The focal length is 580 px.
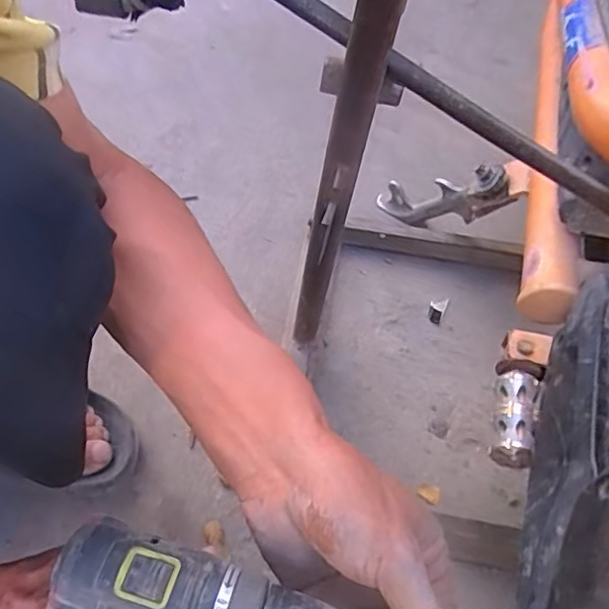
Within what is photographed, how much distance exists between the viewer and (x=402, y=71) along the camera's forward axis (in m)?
0.376

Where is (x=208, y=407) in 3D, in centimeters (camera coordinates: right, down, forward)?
(-5.4, 5.7, 31.0)

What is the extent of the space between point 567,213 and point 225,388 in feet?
1.123

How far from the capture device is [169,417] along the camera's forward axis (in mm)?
569

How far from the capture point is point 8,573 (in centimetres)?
30.2

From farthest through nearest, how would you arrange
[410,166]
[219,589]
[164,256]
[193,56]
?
[193,56], [410,166], [164,256], [219,589]

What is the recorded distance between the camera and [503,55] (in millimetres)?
941

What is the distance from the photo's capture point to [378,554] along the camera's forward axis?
0.858ft

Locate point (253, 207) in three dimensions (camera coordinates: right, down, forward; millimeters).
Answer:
(-68, -119, 738)

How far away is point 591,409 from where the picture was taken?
363mm

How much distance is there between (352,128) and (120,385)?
0.355 metres

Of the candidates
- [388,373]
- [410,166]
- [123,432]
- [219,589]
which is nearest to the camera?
[219,589]

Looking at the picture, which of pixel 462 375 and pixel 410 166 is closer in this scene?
pixel 462 375

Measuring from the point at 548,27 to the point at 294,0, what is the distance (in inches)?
16.11

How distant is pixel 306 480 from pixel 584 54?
1.393ft

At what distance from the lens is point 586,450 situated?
348 millimetres

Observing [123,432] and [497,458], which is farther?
[123,432]

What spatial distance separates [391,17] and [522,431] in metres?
0.292

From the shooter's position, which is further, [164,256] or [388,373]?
[388,373]

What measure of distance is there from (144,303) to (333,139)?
0.549 feet

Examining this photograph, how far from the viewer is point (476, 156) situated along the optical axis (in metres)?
0.783

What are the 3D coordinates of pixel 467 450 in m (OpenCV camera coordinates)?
(0.159, 0.147, 0.585)

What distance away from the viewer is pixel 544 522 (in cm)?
34.3
